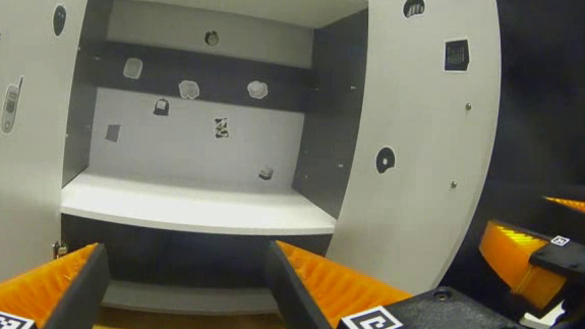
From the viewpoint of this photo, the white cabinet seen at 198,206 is 55.8 centimeters away.
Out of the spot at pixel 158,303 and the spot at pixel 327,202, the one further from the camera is the spot at pixel 327,202.
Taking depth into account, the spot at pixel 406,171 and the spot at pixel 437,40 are 19.5 centimeters apart.
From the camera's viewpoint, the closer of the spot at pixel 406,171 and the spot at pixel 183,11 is the spot at pixel 406,171.
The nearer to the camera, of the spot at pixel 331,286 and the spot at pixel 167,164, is the spot at pixel 331,286.
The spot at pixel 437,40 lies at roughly 37.3 centimeters from the camera.
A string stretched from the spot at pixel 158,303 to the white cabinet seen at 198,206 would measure 21.4 centimeters.
